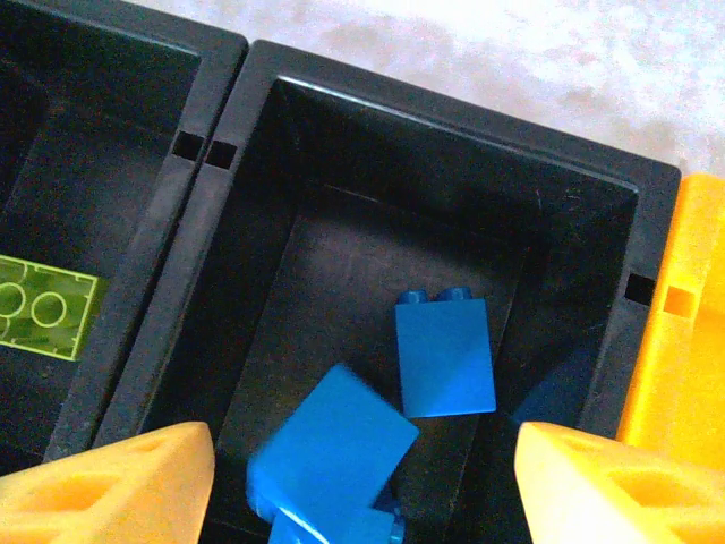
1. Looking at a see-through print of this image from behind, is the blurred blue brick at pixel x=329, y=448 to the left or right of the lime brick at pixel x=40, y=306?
left
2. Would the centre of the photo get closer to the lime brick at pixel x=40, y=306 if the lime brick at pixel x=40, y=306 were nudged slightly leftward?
no
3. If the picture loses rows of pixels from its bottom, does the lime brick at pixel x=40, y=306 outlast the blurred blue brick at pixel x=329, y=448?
yes
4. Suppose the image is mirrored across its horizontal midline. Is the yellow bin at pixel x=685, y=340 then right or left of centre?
right
